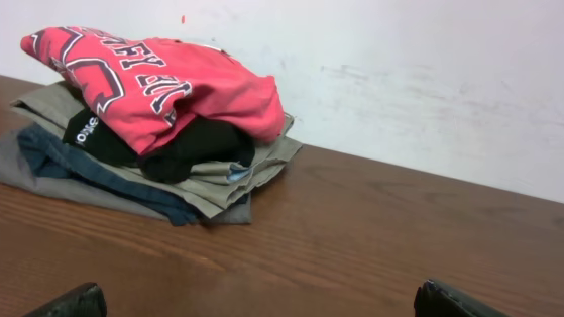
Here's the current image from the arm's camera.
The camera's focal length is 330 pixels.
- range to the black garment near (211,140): 35 centimeters
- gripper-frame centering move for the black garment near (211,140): 5 centimeters to the left, then 4 centimeters down
